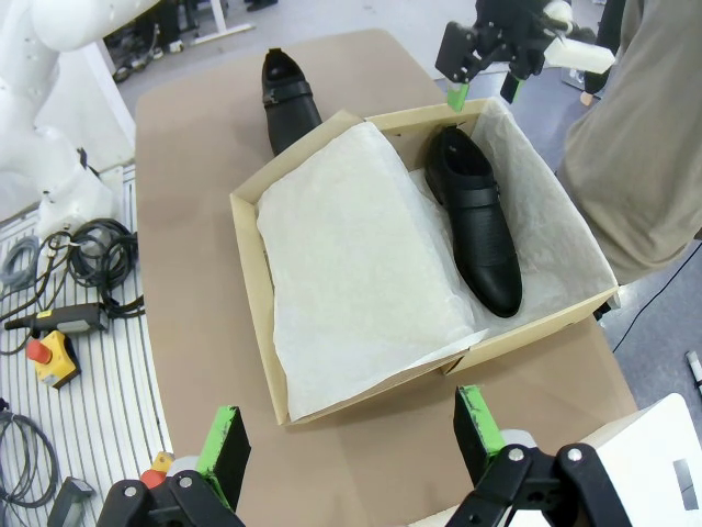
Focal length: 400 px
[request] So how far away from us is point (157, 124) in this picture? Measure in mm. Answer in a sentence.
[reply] The depth is 757 mm.
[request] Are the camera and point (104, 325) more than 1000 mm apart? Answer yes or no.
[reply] no
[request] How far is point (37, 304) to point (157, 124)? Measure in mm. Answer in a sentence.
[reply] It's about 472 mm.
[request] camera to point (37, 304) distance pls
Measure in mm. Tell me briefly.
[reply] Roughly 685 mm from the viewpoint.
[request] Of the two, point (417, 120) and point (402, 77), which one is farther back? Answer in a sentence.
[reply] The farther one is point (402, 77).
